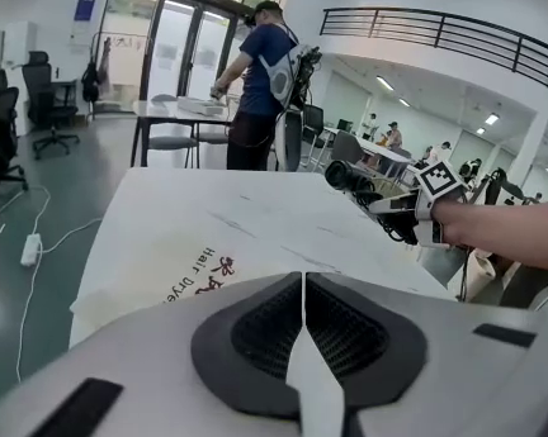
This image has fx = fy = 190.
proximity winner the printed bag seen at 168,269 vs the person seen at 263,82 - the printed bag
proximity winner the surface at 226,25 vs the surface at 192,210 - the surface at 192,210
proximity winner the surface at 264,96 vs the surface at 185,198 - the surface at 185,198
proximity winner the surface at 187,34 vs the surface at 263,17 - the surface at 263,17
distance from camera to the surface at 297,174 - 74.8cm
